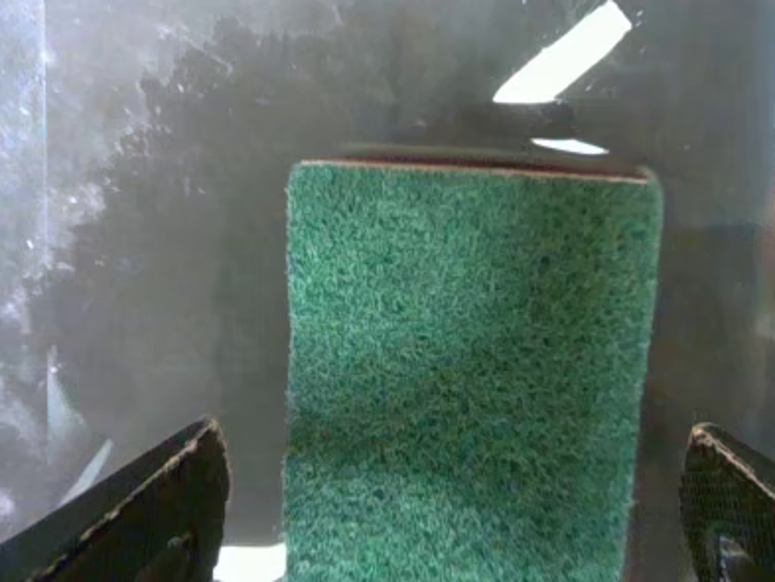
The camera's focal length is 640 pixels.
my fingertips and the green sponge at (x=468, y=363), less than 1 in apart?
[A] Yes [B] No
A

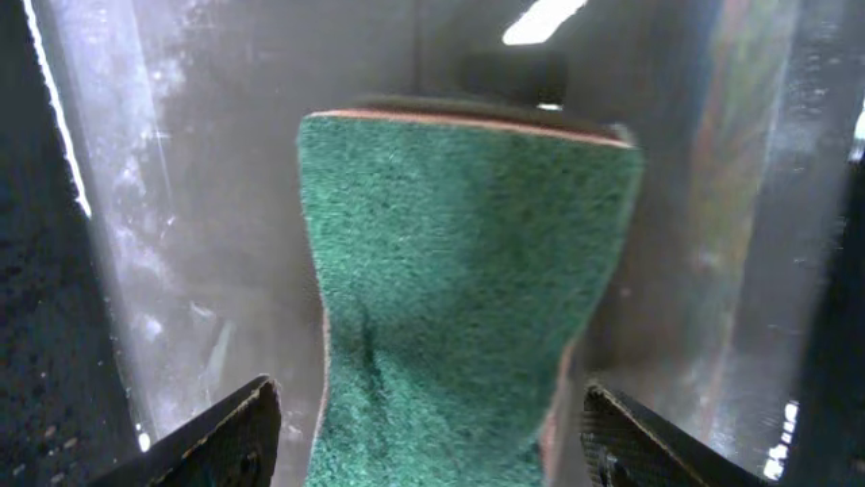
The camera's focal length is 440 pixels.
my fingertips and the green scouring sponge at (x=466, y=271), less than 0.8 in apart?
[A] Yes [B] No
B

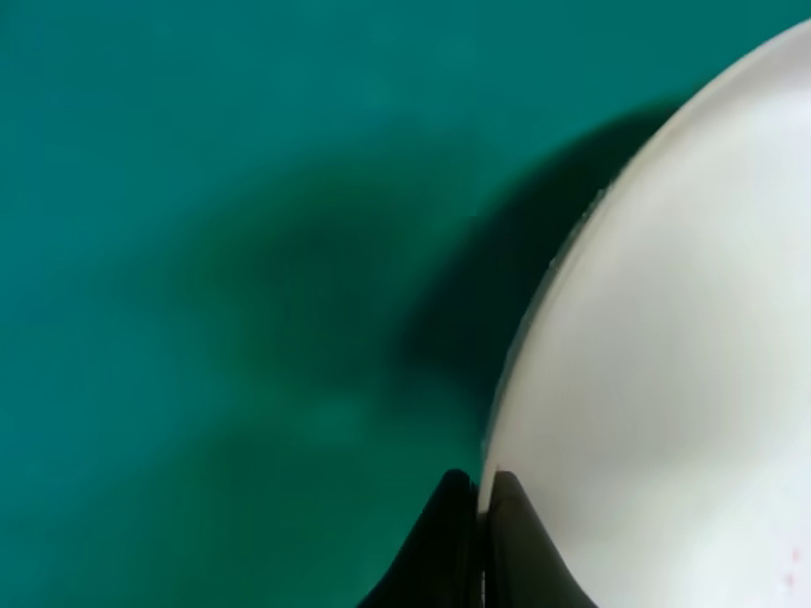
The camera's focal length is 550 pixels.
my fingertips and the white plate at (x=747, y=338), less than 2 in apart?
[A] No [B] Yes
A

